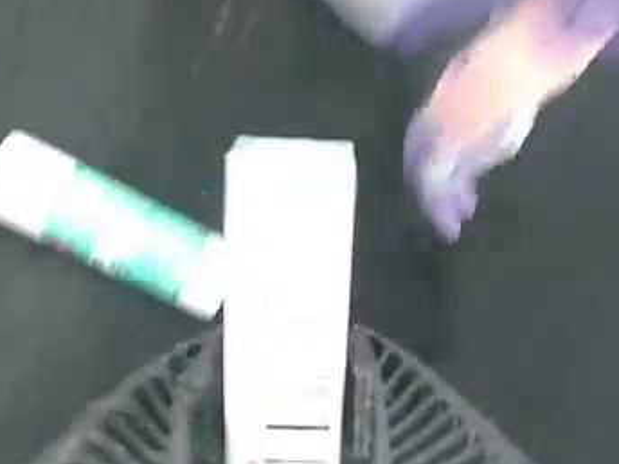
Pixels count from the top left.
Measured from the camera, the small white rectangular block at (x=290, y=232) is 4.4 inches away.
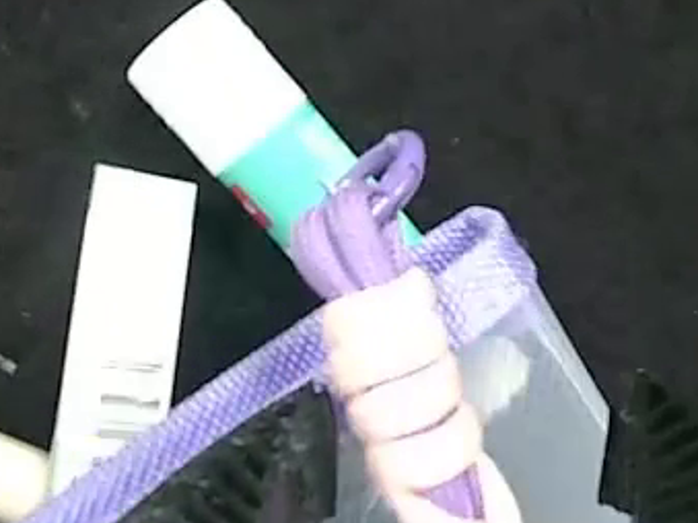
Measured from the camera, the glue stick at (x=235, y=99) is 6.0 inches away.
